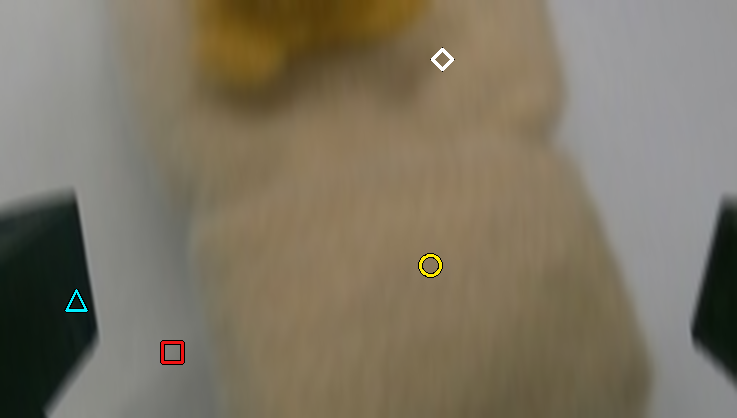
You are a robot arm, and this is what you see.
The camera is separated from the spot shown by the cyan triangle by 80 mm.
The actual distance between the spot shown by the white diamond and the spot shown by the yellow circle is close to 48 mm.
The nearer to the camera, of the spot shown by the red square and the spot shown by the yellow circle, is the spot shown by the yellow circle.
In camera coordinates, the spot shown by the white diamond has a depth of 131 mm.
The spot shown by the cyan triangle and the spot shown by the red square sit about 53 mm from each other.
